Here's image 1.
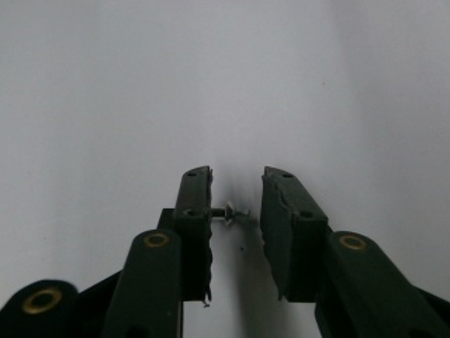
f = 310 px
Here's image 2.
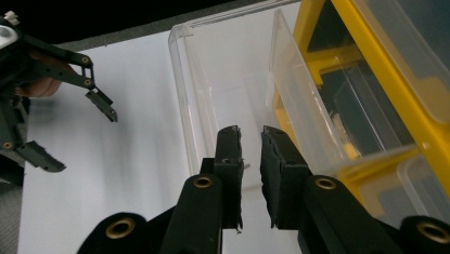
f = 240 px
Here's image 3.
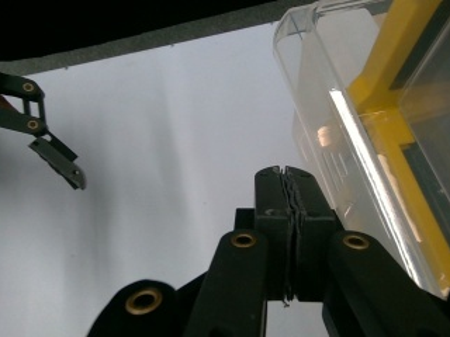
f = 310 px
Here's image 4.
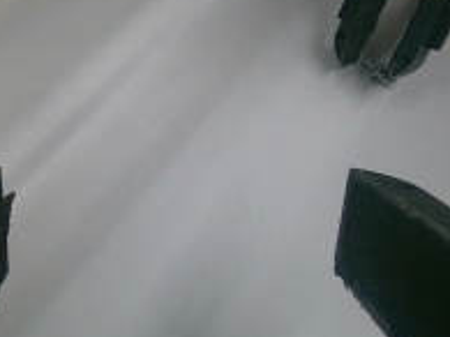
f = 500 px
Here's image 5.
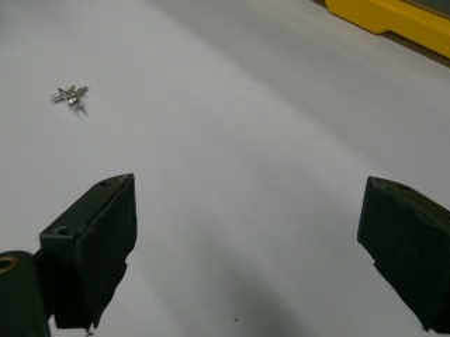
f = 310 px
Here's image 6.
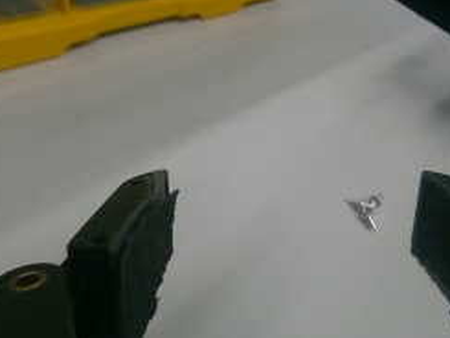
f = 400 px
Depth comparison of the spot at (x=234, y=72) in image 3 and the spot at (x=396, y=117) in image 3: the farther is the spot at (x=234, y=72) in image 3.
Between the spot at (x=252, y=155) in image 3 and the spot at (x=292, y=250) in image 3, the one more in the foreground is the spot at (x=292, y=250) in image 3.
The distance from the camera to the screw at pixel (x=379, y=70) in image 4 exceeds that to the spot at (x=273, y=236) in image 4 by 2.3 in.
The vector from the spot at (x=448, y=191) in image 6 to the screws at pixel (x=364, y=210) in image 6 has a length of 7.8 in.
